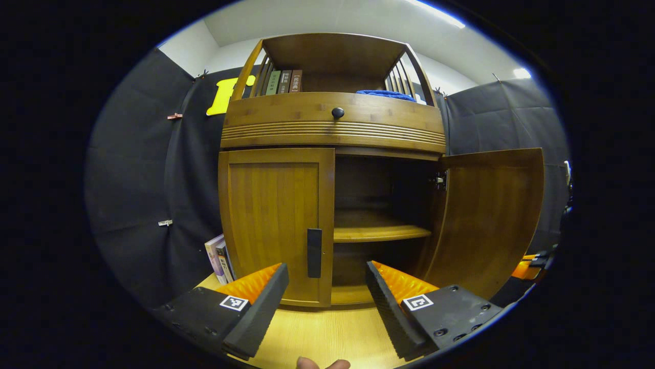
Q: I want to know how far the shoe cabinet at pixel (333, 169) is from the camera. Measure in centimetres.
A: Estimated at 34.1 centimetres.
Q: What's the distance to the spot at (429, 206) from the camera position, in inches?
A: The depth is 15.1 inches.
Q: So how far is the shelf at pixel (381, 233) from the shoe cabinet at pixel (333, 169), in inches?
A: Somewhere around 8.4 inches.
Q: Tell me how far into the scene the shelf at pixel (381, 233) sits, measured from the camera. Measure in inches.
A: That's 14.8 inches.
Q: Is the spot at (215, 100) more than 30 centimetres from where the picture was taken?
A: Yes
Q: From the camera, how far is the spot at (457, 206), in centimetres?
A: 26.6 centimetres.
